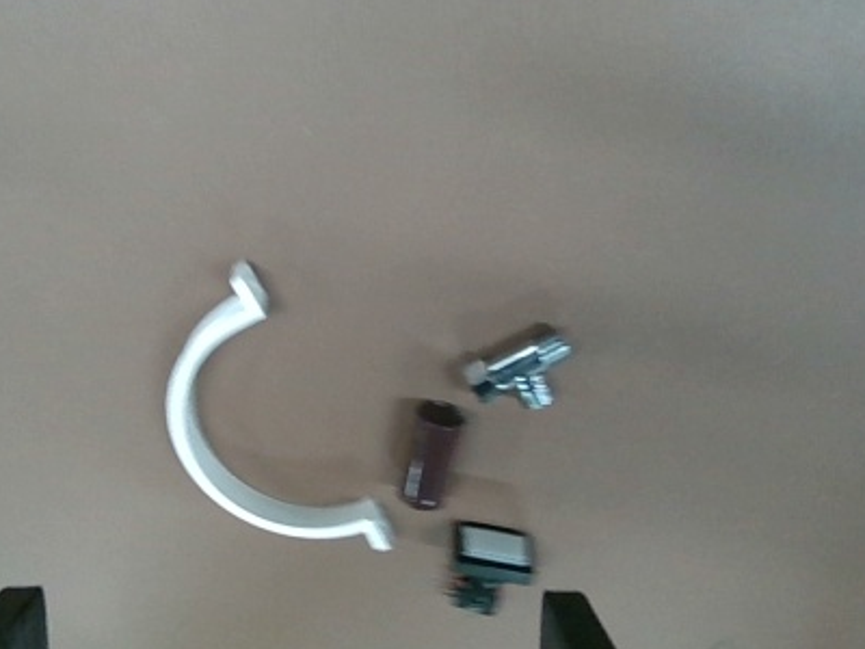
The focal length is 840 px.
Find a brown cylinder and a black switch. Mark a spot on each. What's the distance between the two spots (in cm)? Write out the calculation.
Brown cylinder: at (429, 453), depth ~ 49.2 cm
Black switch: at (491, 557), depth ~ 51.8 cm
Difference across the image ~ 8.0 cm
Depth difference = 51.8 - 49.2 = 2.6 cm
Total distance = sqrt(difference across the image**2 + depth difference**2) = sqrt(8.0**2 + 2.6**2) = 8.4 cm
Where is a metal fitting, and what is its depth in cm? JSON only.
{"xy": [520, 368], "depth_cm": 47.5}
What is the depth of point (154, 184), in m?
0.466
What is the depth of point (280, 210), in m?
0.468
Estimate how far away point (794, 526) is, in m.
0.526
